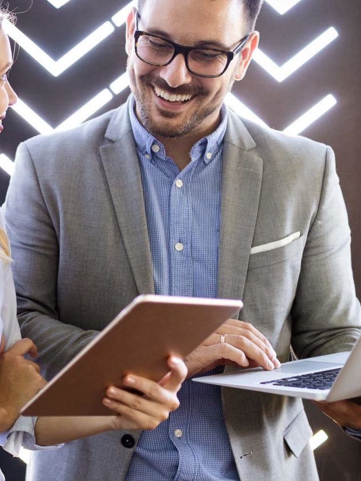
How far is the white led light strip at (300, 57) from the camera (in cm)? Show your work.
Opposite edges: (253, 60), (338, 34)
Actual size ≈ 27.2 cm
Apparent size = sqrt((338 - 253)^2 + (60 - 34)^2) = 89 px
Focal length ≈ 770 px
Distance from the camera = focal length * actual size / apparent size = 770 * 27.2 / 89 = 235.3 cm
